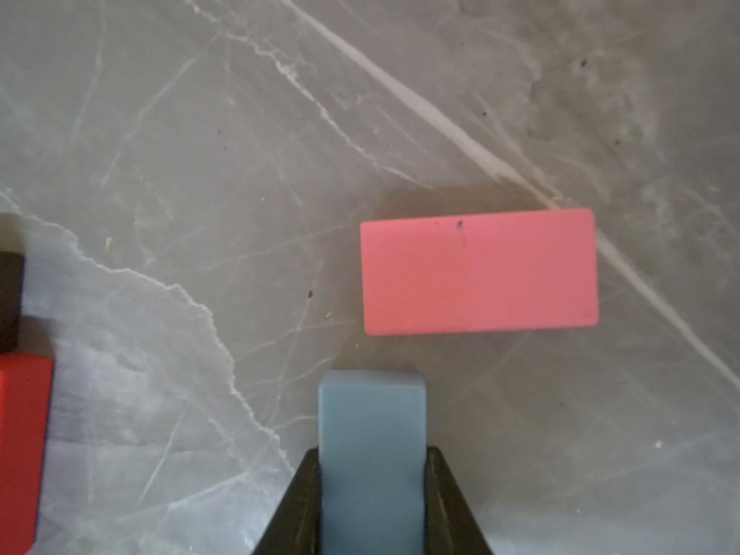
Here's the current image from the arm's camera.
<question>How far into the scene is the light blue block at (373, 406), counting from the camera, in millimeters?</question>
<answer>Roughly 83 millimeters.</answer>
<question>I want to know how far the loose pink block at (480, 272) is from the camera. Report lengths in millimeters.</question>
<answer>Maybe 82 millimeters.</answer>
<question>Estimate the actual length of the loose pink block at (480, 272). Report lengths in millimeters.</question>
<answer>It's about 59 millimeters long.</answer>
